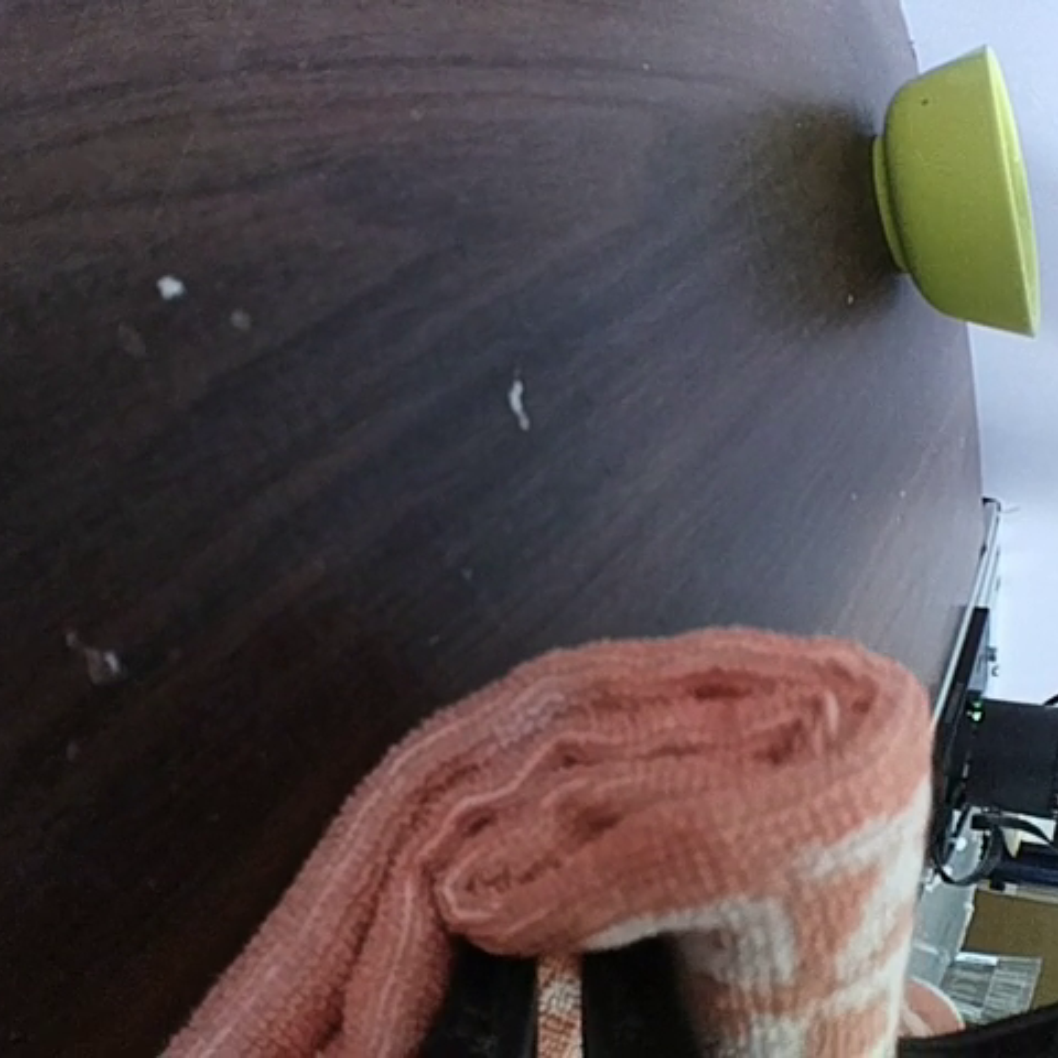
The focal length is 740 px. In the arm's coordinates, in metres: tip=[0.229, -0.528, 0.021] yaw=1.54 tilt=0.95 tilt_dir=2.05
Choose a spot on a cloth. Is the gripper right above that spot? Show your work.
Cloth: pixel (717, 792)
Going straight down, the gripper lands at: (500, 910)
Offset right in the image ≈ -0.012 m (measured parallel to the ground, though from here the point appears right of the landing spot)
Offset up in the image ≈ 0.031 m
Image right, in the arm's axes = (cos(yaw), sin(yaw)) = (cos(1.54), sin(1.54)) = (0.031, 1.000)
Image up, in the arm's axes = (-sin(yaw), cos(yaw)) = (-1.000, 0.031)
Move = offset right × image right + offset up × image up = -0.012 × (0.031, 1.000) + 0.031 × (-1.000, 0.031) = (-0.031, -0.011) m
Goal = tip + move = (0.229, -0.528) + (-0.031, -0.011) = (0.198, -0.539) m
Length of the move = √((-0.031)² + (-0.011)²) = 0.033 m
Lined up (within 0.02 m)? 0.033 ≥ 0.02, so no
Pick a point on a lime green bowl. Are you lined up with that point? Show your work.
Lime green bowl: pixel (946, 159)
Going straight down, the gripper lands at: (500, 910)
Offset right in the image ≈ 0.159 m
Offset up in the image ≈ 0.178 m
Image right, in the arm's axes = (cos(yaw), sin(yaw)) = (cos(1.54), sin(1.54)) = (0.031, 1.000)
Image up, in the arm's axes = (-sin(yaw), cos(yaw)) = (-1.000, 0.031)
Move = offset right × image right + offset up × image up = 0.159 × (0.031, 1.000) + 0.178 × (-1.000, 0.031) = (-0.173, 0.165) m
Goal = tip + move = (0.229, -0.528) + (-0.173, 0.165) = (0.056, -0.363) m
Length of the move = √((-0.173)² + 0.165²) = 0.239 m
Lined up (within 0.02 m)? 0.239 ≥ 0.02, so no
